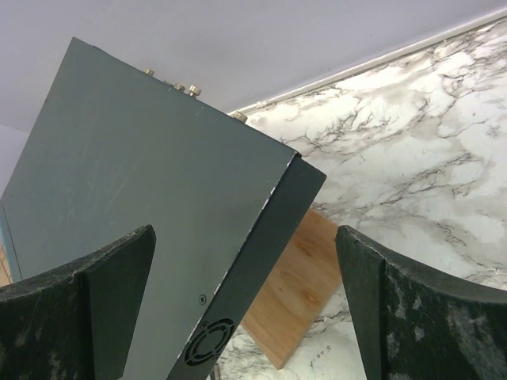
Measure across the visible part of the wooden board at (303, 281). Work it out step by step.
Physical span: about 21.8 cm
Edges: (262, 349), (336, 227)
Span in pixels = sqrt((336 - 262)^2 + (349 - 227)^2) = 143 px
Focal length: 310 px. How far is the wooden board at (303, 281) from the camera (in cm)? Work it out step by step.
Depth = focal length * physical span / span in pixels = 310 * 21.8 / 143 = 47.3 cm
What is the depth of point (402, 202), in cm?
42.4
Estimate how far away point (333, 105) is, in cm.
54.1
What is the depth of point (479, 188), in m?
0.373
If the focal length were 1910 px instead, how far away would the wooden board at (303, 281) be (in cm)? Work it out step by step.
Depth = focal length * physical span / span in pixels = 1910 * 21.8 / 143 = 291.2 cm
